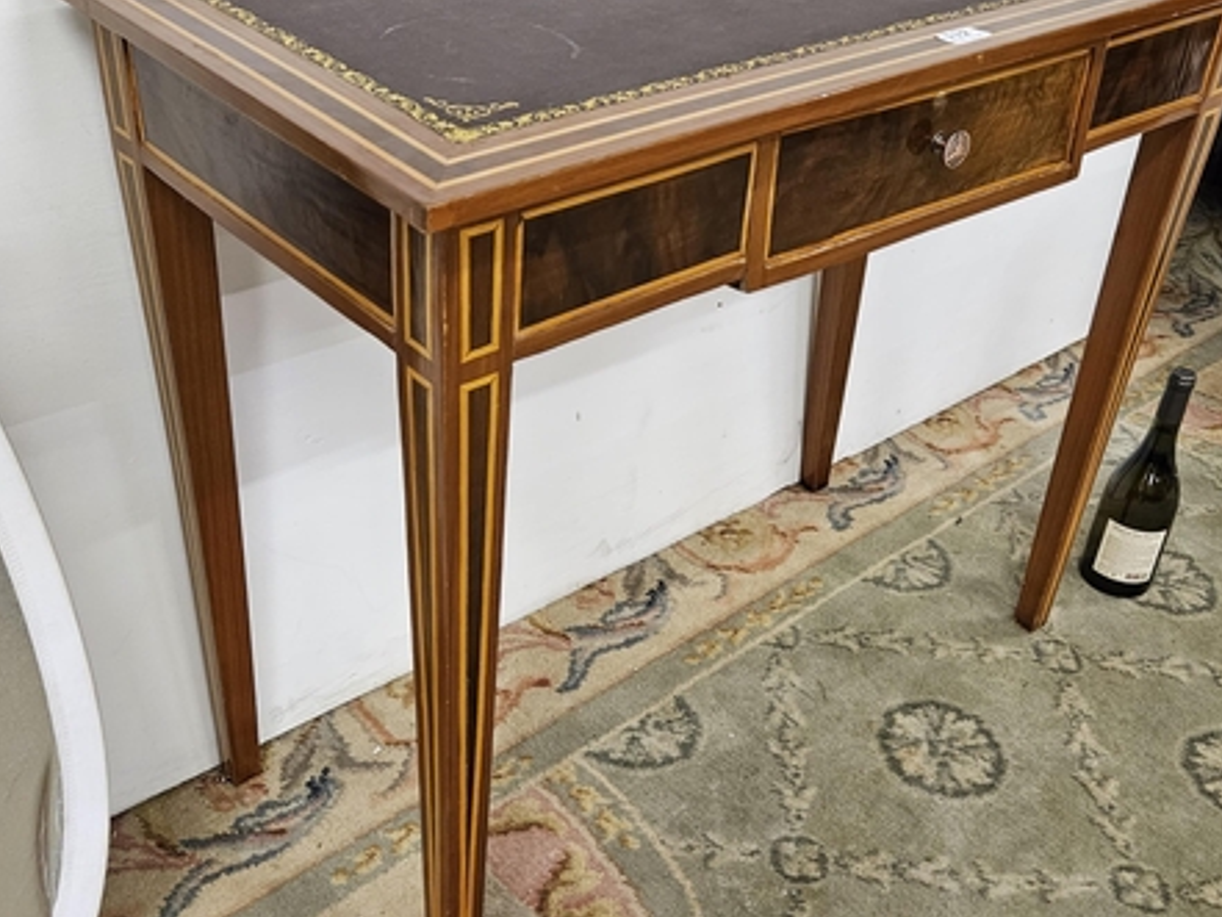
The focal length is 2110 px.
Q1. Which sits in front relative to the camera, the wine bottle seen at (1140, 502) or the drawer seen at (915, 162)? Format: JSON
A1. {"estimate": "drawer"}

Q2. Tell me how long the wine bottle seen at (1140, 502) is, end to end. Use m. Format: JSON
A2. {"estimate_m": 0.30}

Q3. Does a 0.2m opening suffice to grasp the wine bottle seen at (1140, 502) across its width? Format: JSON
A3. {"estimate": true}

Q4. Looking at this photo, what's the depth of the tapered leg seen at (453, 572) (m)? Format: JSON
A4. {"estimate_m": 1.68}

